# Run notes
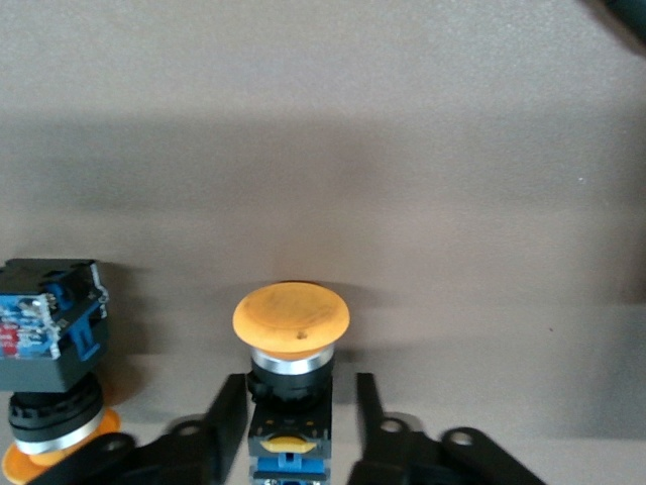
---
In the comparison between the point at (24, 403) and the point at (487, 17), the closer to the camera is the point at (487, 17).
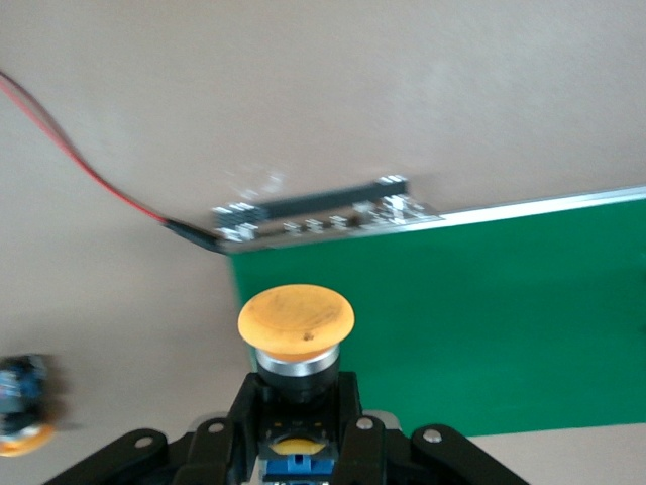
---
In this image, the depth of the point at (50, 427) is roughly 0.355 m.
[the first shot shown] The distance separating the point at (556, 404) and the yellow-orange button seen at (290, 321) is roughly 0.129 m.
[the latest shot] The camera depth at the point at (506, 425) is 0.252 m.
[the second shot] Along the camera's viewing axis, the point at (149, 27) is 0.272 m out.
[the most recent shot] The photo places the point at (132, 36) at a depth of 0.274 m.
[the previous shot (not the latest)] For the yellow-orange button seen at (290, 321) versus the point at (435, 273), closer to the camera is the yellow-orange button seen at (290, 321).
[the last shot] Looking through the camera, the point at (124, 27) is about 0.273 m away.
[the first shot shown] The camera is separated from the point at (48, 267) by 0.139 m.
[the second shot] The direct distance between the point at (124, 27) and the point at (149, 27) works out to 0.018 m.
